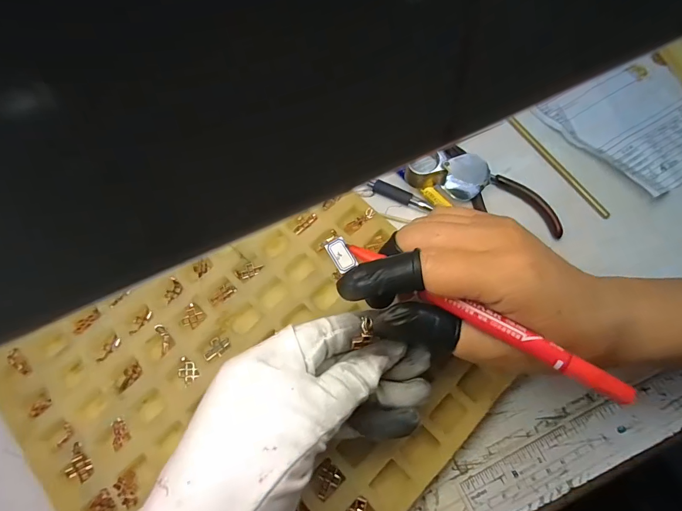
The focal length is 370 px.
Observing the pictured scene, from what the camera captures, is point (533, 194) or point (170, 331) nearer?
point (170, 331)

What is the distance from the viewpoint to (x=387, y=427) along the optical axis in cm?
18.3

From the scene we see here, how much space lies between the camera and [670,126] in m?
0.296

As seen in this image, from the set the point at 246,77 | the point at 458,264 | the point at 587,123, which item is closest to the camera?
the point at 458,264

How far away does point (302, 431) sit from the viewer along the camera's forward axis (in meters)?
0.151

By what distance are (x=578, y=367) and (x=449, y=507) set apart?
12.1cm

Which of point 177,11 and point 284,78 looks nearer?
point 177,11

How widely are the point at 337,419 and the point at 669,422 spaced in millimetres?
208

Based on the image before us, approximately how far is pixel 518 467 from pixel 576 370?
10.3cm

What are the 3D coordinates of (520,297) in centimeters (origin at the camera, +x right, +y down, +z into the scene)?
(7.3, 1.7, 15.2)

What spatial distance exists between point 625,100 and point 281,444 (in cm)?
36.0

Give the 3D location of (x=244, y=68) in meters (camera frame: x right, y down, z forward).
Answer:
(-0.129, -0.251, 0.501)

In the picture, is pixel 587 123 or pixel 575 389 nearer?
pixel 575 389

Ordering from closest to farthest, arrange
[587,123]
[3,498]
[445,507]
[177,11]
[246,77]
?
1. [445,507]
2. [3,498]
3. [587,123]
4. [177,11]
5. [246,77]

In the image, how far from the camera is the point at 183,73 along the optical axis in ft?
1.541

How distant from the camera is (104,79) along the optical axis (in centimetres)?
41.4

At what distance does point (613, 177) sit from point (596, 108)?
0.066 m

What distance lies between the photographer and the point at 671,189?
0.276 m

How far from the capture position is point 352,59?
49.7cm

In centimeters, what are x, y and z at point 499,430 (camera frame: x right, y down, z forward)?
(9.6, 10.6, 22.5)

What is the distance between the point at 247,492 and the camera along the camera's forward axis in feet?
0.451

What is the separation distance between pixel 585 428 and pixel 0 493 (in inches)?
14.44

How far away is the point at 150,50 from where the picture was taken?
44.3cm
